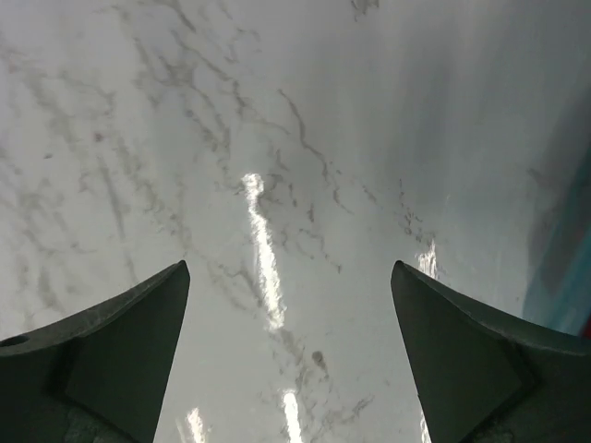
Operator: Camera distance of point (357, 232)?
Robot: ~200mm
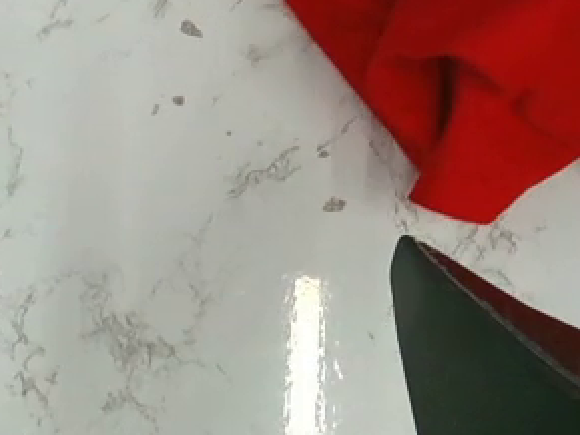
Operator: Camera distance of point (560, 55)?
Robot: ~336mm
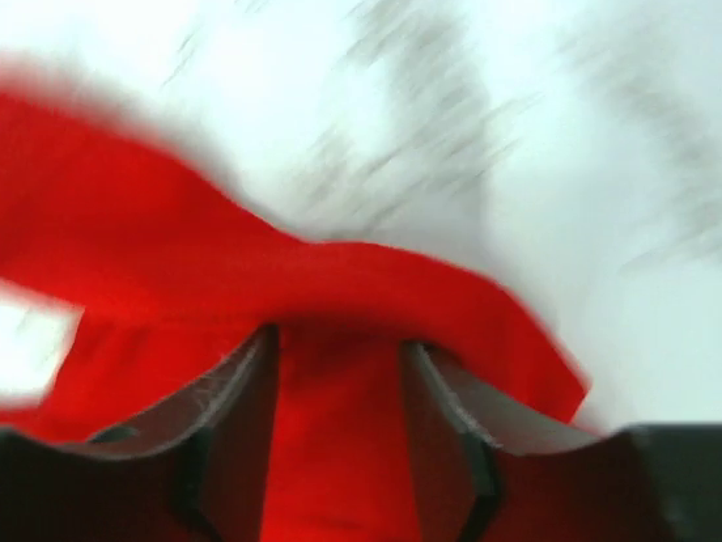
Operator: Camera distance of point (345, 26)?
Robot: ~156mm
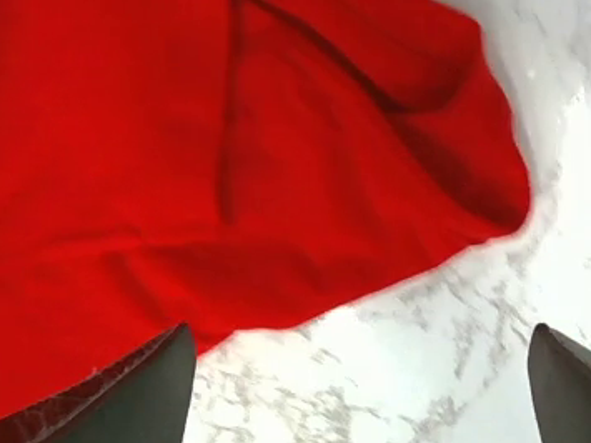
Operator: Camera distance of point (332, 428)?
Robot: ~271mm
